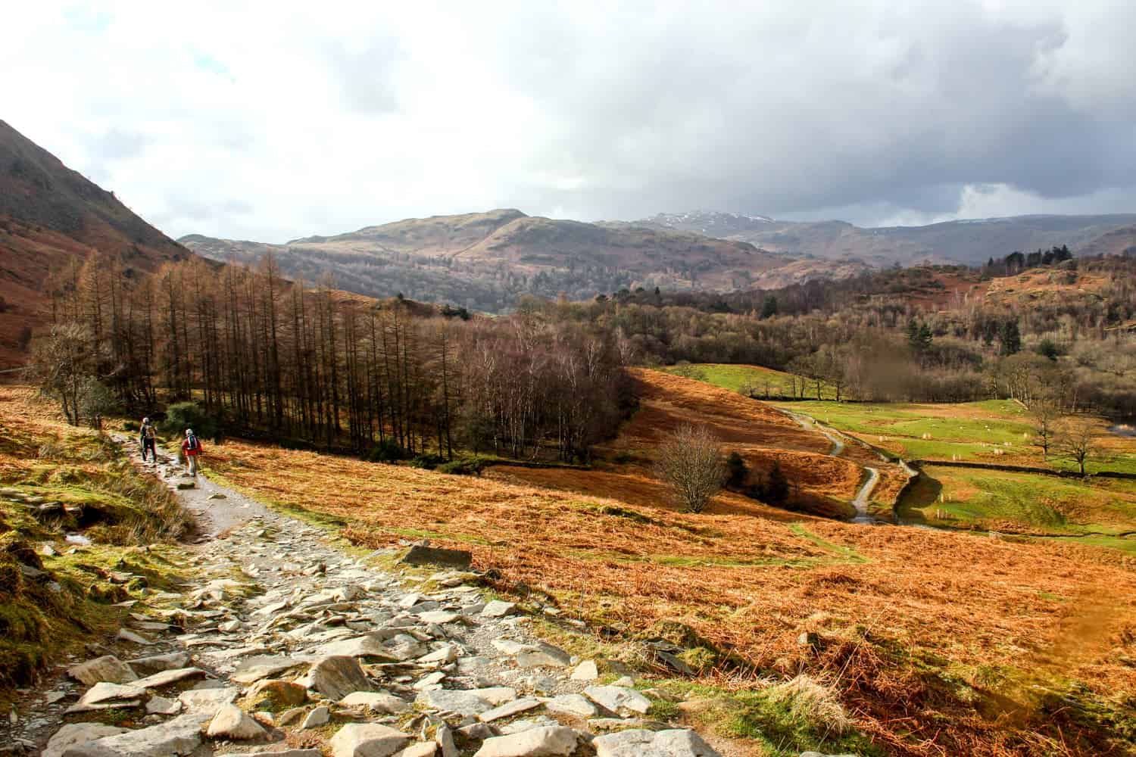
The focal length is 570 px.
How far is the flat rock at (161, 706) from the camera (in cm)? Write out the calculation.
Opposite edges: (145, 704), (182, 706)
True size ≈ 32.8 cm
Apparent size = √((182 − 145)² + (706 − 704)²) = 37 px
Distance = focal length × true size ÷ apparent size = 570 × 32.8 ÷ 37 = 505.3 cm
